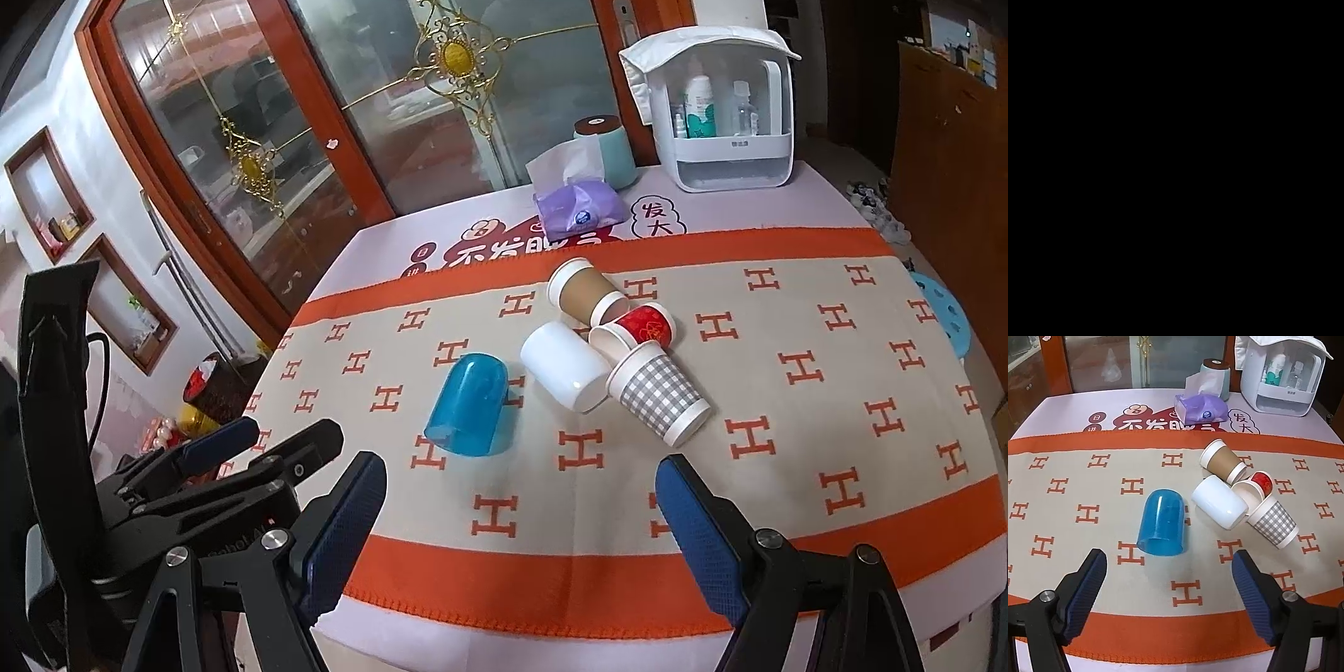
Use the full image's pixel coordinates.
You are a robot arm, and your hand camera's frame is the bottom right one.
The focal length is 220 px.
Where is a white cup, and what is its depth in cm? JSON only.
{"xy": [1219, 506], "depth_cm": 38.3}
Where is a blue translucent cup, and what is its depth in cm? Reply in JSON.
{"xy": [1162, 522], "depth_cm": 35.0}
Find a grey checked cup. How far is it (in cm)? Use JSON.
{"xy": [1274, 521], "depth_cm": 35.1}
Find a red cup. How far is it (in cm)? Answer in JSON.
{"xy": [1261, 481], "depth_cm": 40.0}
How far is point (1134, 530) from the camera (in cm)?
40.2
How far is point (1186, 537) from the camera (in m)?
0.396
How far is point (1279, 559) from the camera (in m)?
0.364
